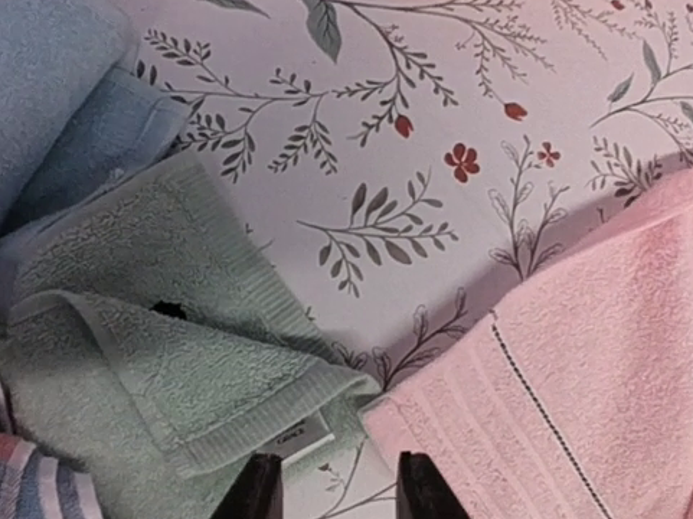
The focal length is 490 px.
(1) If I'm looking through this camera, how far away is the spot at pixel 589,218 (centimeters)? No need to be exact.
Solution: 22 centimeters.
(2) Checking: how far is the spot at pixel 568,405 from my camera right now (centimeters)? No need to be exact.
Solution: 21 centimeters.
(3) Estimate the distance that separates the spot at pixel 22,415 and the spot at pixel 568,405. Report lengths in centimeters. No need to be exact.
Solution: 23 centimeters.
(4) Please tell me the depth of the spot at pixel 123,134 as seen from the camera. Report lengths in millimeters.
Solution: 193 millimeters.
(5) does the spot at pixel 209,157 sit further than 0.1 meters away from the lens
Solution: Yep.
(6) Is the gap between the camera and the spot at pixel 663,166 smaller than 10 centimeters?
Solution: Nope.
